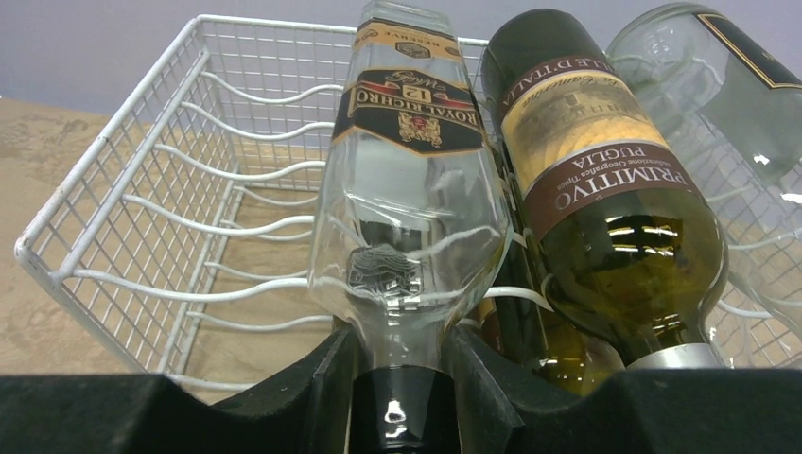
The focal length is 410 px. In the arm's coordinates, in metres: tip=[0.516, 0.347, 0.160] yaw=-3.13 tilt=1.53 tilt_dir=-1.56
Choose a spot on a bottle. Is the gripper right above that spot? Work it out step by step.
Bottle: pixel (625, 238)
Where the gripper would land: (401, 333)
Gap right in the image ≈ 0.082 m
Gap up in the image ≈ 0.027 m
Image right, in the arm's axes = (cos(yaw), sin(yaw)) = (cos(-3.13), sin(-3.13)) = (-1.000, -0.012)
Image up, in the arm's axes = (-sin(yaw), cos(yaw)) = (0.012, -1.000)
Move = gap right * image right + gap up * image up = 0.082 * (-1.000, -0.012) + 0.027 * (0.012, -1.000) = (-0.082, -0.028) m
Goal = tip + move = (0.516, 0.347) + (-0.082, -0.028) = (0.434, 0.319) m
Distance to move = sqrt((-0.082)^2 + (-0.028)^2) = 0.087 m
Lined up (within 0.02 m)? 0.087 >= 0.02, so no
